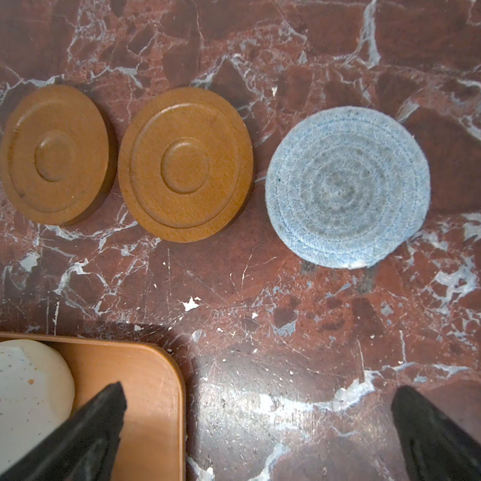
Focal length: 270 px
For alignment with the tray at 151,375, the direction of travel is left.
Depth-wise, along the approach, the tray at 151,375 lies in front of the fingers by 0.088 m.
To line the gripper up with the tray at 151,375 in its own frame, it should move 0.080 m to the left and 0.098 m down.
